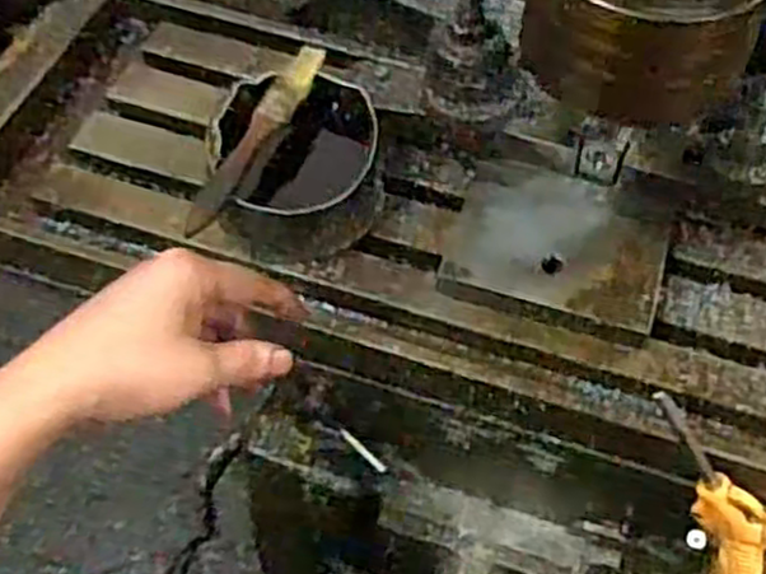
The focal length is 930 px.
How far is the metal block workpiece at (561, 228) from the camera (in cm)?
57.1
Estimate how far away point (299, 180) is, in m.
0.547
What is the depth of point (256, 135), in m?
0.550
